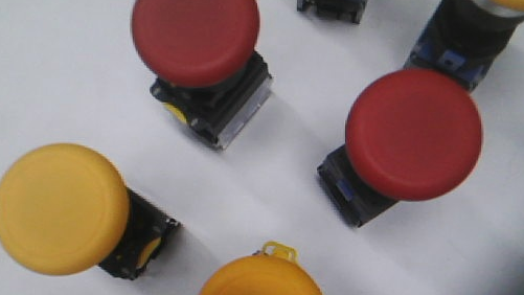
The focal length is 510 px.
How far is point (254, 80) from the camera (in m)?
0.191
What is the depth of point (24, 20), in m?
0.232
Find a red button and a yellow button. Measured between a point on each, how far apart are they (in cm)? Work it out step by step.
Red button: pixel (414, 122), depth ≈ 14.4 cm
Yellow button: pixel (62, 198), depth ≈ 14.5 cm
Gap across the image ≈ 10.1 cm
Depth gap = 14.5 - 14.4 = 0.1 cm
Distance = √(gap across the image² + depth gap²) = √(10.1² + 0.1²) = 10.1 cm
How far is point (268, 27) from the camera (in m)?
0.228
